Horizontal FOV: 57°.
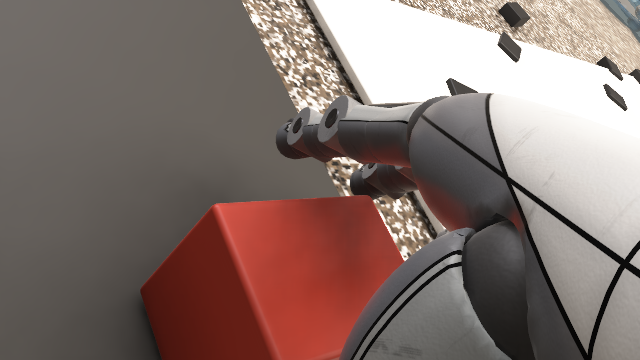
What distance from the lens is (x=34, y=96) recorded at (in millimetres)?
225

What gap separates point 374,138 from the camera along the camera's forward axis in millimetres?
160

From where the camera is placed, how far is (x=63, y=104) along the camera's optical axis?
0.757 ft

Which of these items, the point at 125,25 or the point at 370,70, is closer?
the point at 125,25

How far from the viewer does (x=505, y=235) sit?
0.283 feet

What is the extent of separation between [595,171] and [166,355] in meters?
0.150

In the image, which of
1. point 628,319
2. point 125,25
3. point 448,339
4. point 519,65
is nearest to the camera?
point 628,319

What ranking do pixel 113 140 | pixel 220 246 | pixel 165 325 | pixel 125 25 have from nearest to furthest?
pixel 220 246 < pixel 165 325 < pixel 113 140 < pixel 125 25

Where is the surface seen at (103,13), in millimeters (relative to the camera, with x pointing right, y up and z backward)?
(-101, 78, -276)

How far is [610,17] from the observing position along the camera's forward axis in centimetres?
167.4

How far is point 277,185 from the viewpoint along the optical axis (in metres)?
0.278

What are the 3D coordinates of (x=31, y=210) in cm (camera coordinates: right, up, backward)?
(-9.6, -1.0, -19.7)

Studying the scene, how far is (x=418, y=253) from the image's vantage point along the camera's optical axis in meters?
0.095

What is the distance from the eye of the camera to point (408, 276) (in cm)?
9.1

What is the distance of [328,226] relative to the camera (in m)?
0.192

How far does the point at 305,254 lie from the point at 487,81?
23.72 inches

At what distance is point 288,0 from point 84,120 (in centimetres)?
37.5

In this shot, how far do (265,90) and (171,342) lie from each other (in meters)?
0.166

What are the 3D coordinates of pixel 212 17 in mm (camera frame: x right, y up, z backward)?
(-60, 90, -328)

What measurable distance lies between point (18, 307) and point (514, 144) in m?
0.152

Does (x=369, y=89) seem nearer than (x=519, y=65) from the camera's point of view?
Yes

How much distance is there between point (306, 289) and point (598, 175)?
0.349ft
